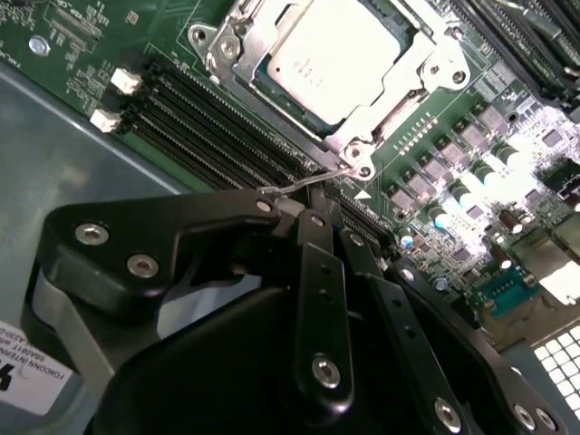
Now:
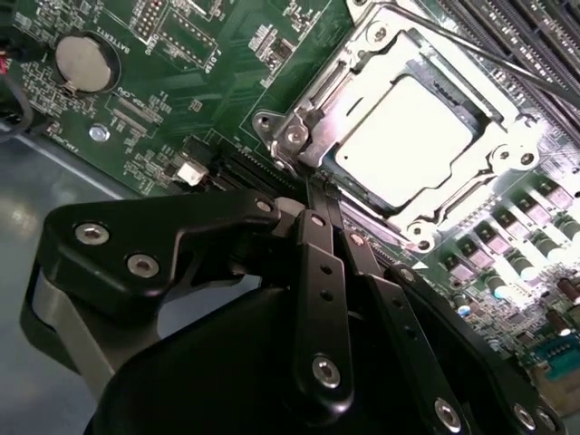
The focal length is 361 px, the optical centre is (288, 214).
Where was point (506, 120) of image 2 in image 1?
[435, 33]
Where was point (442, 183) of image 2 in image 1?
[375, 100]
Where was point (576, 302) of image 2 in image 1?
[514, 231]
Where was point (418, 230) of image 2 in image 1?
[356, 152]
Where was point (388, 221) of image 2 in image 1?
[325, 142]
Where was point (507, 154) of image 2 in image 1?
[436, 69]
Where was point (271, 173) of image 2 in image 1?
[208, 91]
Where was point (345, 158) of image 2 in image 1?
[277, 70]
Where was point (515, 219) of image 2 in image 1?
[450, 142]
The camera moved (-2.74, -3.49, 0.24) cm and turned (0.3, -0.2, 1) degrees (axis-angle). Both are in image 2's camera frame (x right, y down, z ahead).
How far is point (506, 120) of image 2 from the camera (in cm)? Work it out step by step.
In image 1: (435, 33)
Lens distortion: small
Without the rotation = (435, 33) rotated by (-0.3, 0.2, -1) degrees = (433, 33)
Parallax in y = 33 − 120 = -87 px
Pixels from centre = 33 − 214 = -181 px
Depth = (focal length × move down − pixels from centre × move ahead) ÷ parallax = (361 × (-3.49) − (-181) × 0.24) ÷ (-87) = (-1259.89 − (-43.44)) ÷ (-87) = -1216.45 ÷ (-87) = 14.0 cm
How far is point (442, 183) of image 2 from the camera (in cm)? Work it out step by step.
In image 1: (375, 100)
Lens distortion: small
Without the rotation = (375, 100) rotated by (-0.3, 0.2, -1) degrees = (374, 100)
Parallax in y = 100 − 183 = -83 px
Pixels from centre = 100 − 214 = -114 px
Depth = (focal length × move down − pixels from centre × move ahead) ÷ parallax = (361 × (-3.49) − (-114) × 0.24) ÷ (-83) = (-1259.89 − (-27.36)) ÷ (-83) = -1232.53 ÷ (-83) = 14.8 cm
